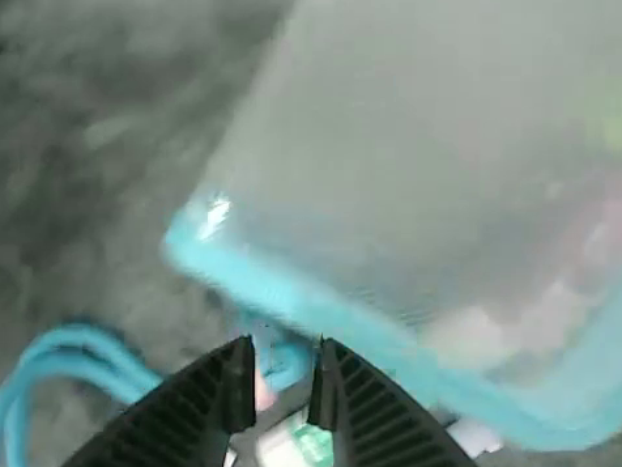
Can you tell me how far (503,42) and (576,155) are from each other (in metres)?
0.04

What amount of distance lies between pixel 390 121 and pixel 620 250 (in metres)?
0.08

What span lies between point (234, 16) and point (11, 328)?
115 millimetres

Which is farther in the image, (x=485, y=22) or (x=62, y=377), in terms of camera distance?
(x=62, y=377)

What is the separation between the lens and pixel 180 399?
107mm

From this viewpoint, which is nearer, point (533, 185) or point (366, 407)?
point (366, 407)

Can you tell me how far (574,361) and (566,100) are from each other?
81 millimetres

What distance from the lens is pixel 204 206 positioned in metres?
0.17

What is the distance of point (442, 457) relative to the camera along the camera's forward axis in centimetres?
9.3

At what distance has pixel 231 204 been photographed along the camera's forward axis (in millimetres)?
172

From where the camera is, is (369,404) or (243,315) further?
(243,315)

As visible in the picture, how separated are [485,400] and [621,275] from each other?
5.6cm

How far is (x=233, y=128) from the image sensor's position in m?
0.17

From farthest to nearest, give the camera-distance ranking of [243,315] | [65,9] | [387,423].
[243,315] → [65,9] → [387,423]

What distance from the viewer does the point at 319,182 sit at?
0.17 m

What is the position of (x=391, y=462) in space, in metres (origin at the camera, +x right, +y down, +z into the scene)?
(0.013, 0.036, 0.092)

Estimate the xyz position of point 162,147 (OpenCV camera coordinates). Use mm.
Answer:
(-42, -24, 168)

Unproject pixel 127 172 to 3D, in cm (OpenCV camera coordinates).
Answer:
(-5.3, -1.8, 17.0)

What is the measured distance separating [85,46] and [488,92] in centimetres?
11.0

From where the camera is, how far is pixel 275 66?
0.16 metres

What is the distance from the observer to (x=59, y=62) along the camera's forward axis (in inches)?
6.39

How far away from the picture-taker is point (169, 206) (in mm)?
172

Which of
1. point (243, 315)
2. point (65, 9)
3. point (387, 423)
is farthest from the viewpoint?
point (243, 315)
